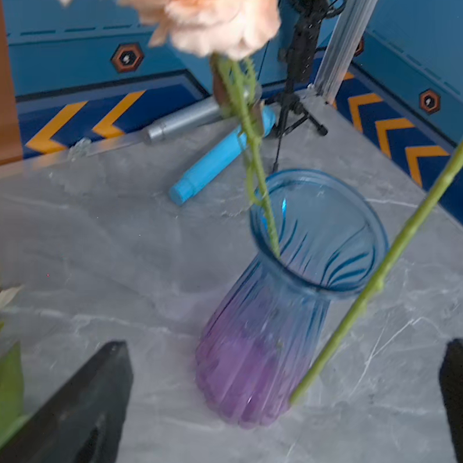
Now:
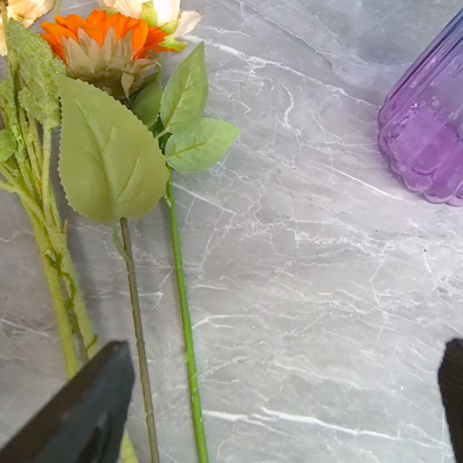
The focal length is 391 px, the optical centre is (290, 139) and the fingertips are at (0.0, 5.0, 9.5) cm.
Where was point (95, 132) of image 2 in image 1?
out of view
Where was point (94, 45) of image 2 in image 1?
out of view
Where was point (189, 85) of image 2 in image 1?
[4, 387]
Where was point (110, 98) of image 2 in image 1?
out of view
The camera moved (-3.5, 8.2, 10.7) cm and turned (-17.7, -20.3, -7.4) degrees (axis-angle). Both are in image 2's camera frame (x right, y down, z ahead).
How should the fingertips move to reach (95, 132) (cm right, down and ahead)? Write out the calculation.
In image 1: out of view, so can't triangulate
Estimated depth ≈ 25.1 cm
Right of the camera = (x - centre x) × depth / focal length = (95 - 290) × 25.1 / 391 = -12.5 cm
Down from the camera = (y - centre y) × depth / focal length = (132 - 139) × 25.1 / 391 = -0.4 cm
From the fingertips = (right, down, depth) - fingertips = (-12.5, -0.4, 25.1) - (0.0, 5.0, 9.5) = (-12.5, -5.4, 15.6) cm
Is that point where the fingertips would close? no
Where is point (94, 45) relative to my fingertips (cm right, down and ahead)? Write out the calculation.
In image 1: out of view, so can't triangulate
Estimated depth ≈ 26.1 cm
Right of the camera ≈ -13.1 cm
Down from the camera ≈ -5.9 cm
From the fingertips = (right, down, depth) - fingertips = (-13.1, -5.9, 26.1) - (0.0, 5.0, 9.5) = (-13.1, -10.9, 16.6) cm
Is that point where the fingertips would close? no
